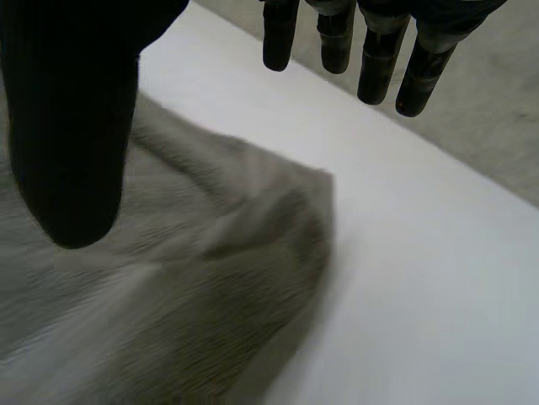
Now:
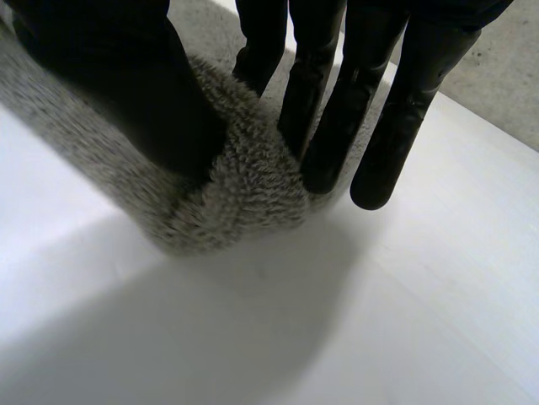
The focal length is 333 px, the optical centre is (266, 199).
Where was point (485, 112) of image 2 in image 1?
[410, 124]
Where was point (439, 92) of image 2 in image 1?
[369, 106]
